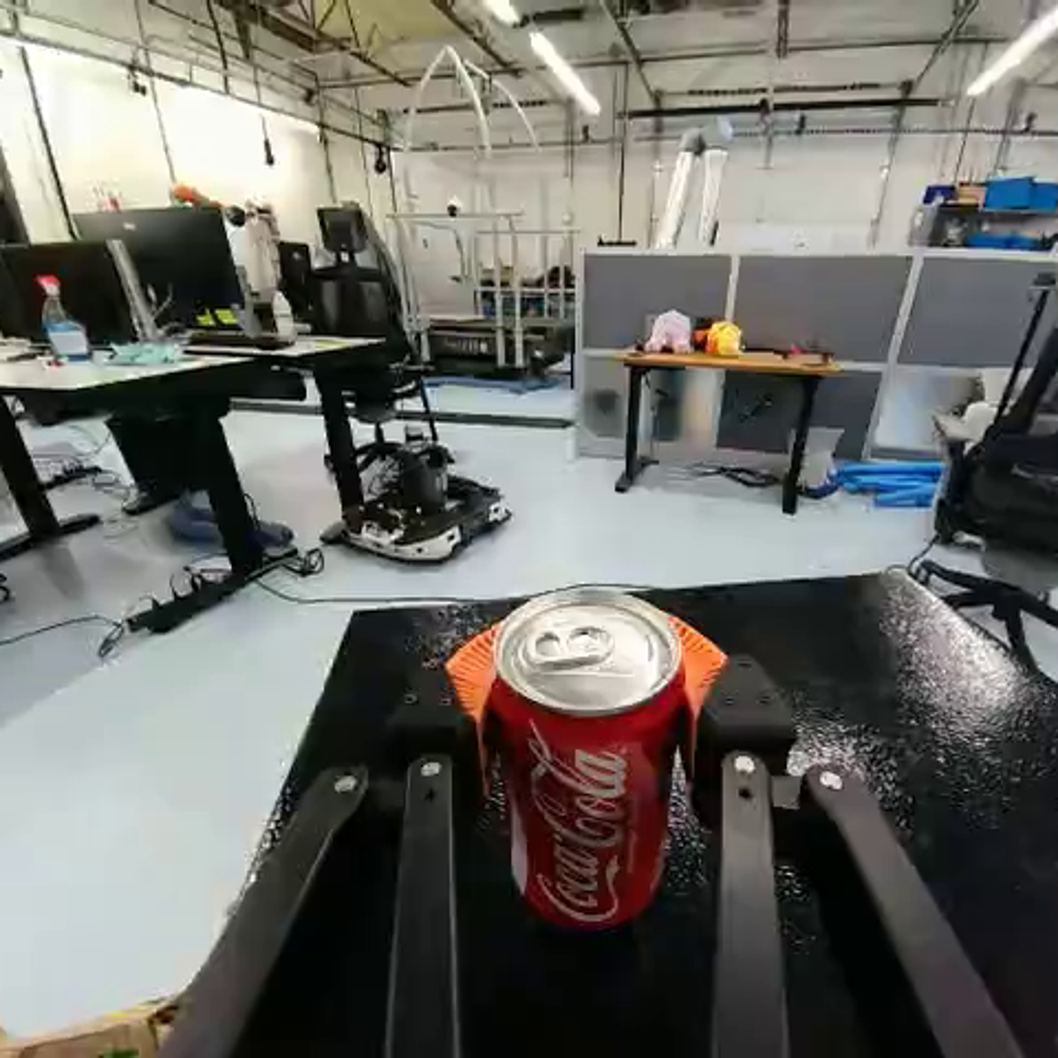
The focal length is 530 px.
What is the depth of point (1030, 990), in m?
0.189
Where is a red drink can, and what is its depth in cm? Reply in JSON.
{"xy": [589, 666], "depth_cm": 15.3}
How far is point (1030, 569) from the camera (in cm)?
164.8
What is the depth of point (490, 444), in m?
3.661
